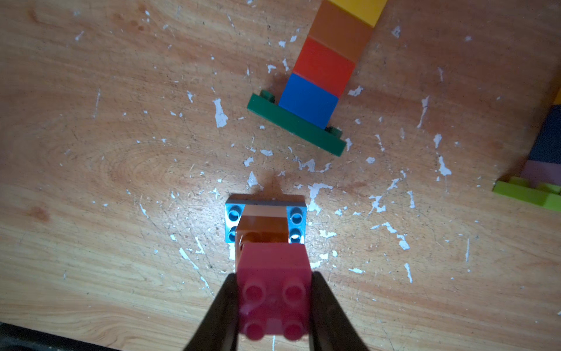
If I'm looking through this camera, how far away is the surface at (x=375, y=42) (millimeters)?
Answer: 139 millimeters.
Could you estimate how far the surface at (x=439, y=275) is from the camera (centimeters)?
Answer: 17.3 centimeters.
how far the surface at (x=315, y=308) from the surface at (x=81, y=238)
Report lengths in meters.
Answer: 0.205 meters.
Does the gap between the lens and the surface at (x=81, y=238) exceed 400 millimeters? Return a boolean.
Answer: False
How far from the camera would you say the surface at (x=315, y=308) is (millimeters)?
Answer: 79 millimeters.
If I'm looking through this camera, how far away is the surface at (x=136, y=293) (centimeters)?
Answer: 18.0 centimeters.
